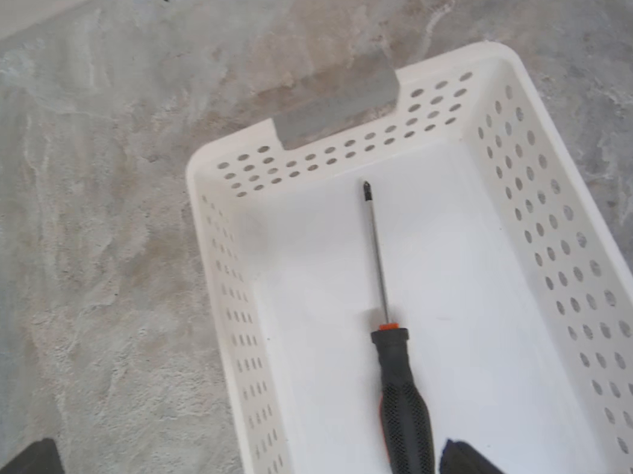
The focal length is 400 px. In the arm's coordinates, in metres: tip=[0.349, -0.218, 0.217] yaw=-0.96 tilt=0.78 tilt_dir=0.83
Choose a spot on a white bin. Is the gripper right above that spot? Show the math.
White bin: at (550, 379)
Going straight down, the gripper lands at: (322, 374)
Offset right in the picture ≈ 0.143 m
Offset up in the picture ≈ -0.003 m
Picture right, in the arm's axes = (cos(yaw), sin(yaw)) = (cos(-0.96), sin(-0.96)) = (0.574, -0.819)
Picture up, in the arm's axes = (-sin(yaw), cos(yaw)) = (0.819, 0.574)
Move = offset right · picture right + offset up · picture up = 0.143 · (0.574, -0.819) + (-0.003) · (0.819, 0.574) = (0.080, -0.119) m
New position = tip + move = (0.349, -0.218) + (0.080, -0.119) = (0.429, -0.337) m
Distance to move = √(0.080² + (-0.119)²) = 0.143 m
Lined up (within 0.02 m)? 0.143 ≥ 0.02, so no
